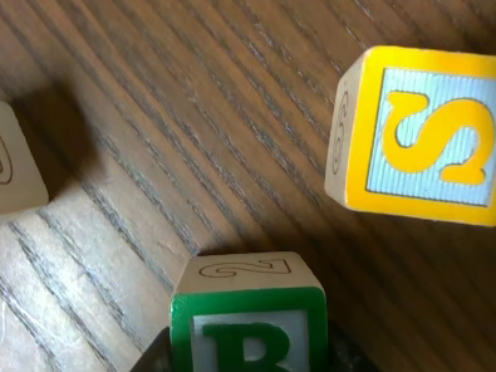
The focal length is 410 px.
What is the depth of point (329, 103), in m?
0.101
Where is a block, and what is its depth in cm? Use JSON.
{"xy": [431, 116], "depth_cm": 7.1}
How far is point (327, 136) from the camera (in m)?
0.102
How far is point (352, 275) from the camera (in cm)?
10.6
